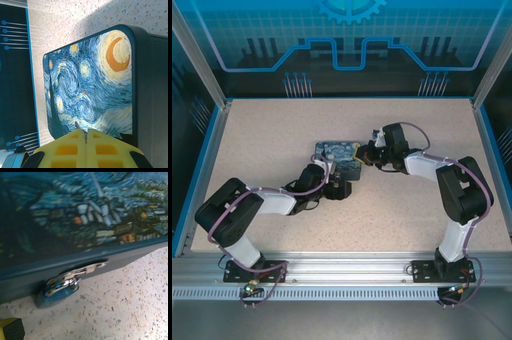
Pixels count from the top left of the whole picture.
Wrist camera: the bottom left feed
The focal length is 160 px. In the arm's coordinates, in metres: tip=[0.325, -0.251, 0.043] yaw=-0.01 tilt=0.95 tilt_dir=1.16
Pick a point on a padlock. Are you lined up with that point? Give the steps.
Padlock: at (57, 292)
Spot straight below the gripper: (77, 327)
Gap right in the image ≈ -0.025 m
Gap up in the image ≈ 0.019 m
Image right, in the arm's axes = (cos(yaw), sin(yaw)) = (cos(-0.01), sin(-0.01)) = (1.000, -0.010)
Image up, in the arm's axes = (-sin(yaw), cos(yaw)) = (0.010, 1.000)
Move = gap right · image right + gap up · image up = -0.025 · (1.000, -0.010) + 0.019 · (0.010, 1.000) = (-0.025, 0.019) m
Goal = tip + move = (0.325, -0.251) + (-0.025, 0.019) = (0.300, -0.232) m
Distance to move = √((-0.025)² + 0.019²) = 0.031 m
Lined up (within 0.02 m)? 0.031 ≥ 0.02, so no
